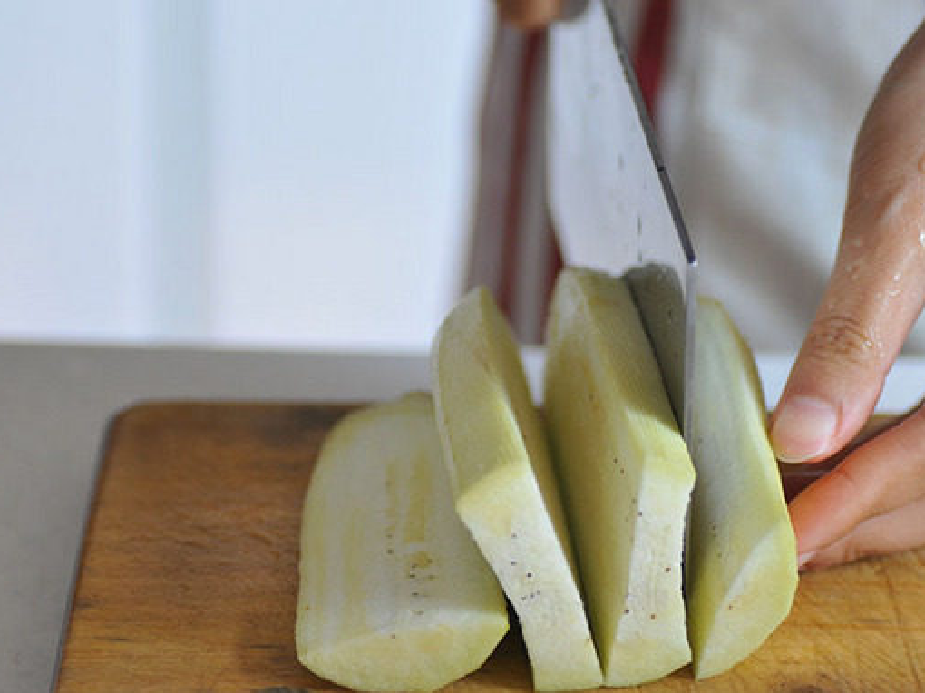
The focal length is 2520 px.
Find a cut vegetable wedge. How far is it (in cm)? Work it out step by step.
Pixel: (617, 476)
Edge pixels: (584, 269), (650, 679)
Apparent span = √((650 − 584)² + (679 − 269)²) = 415 px
True span ≈ 8.0 cm
Depth = focal length × true span ÷ apparent span = 2520 × 8.0 ÷ 415 = 48.6 cm
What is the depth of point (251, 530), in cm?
54.2
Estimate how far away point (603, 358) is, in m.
0.504
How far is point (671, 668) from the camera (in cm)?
48.3
